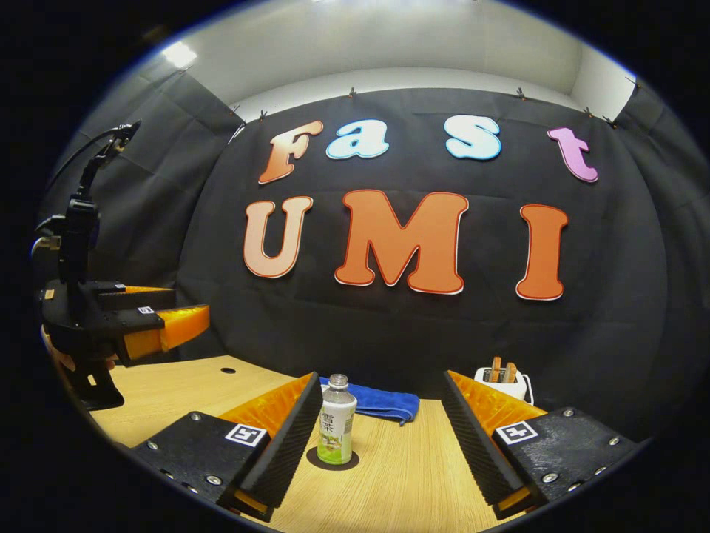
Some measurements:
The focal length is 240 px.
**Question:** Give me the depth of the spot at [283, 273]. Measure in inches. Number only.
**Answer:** 25.6

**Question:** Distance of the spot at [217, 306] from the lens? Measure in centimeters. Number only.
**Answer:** 73.7

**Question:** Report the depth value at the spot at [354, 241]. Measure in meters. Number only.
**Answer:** 0.595

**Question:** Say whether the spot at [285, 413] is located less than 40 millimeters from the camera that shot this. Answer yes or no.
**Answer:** no

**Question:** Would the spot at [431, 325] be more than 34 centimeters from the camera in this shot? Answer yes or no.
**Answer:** yes

